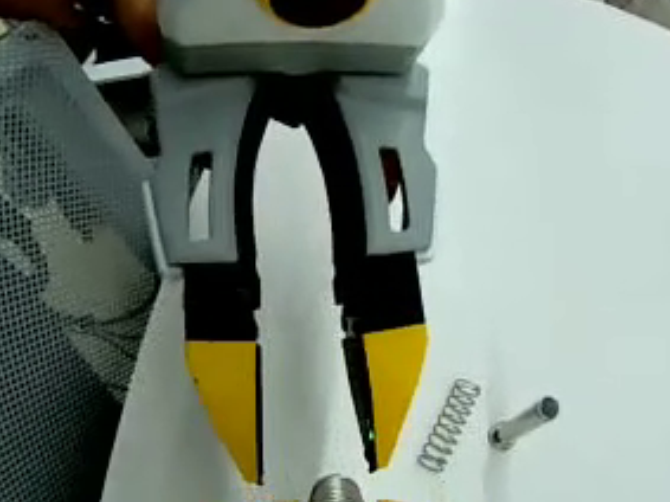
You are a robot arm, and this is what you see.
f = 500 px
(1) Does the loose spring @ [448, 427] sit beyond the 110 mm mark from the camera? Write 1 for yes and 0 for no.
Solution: 1
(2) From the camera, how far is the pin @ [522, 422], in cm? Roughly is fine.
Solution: 22 cm
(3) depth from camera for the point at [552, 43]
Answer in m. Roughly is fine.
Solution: 0.50 m
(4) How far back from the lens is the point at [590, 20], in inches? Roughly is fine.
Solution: 22 in
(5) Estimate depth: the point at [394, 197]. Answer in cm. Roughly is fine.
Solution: 16 cm
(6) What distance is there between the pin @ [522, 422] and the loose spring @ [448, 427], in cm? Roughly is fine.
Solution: 5 cm
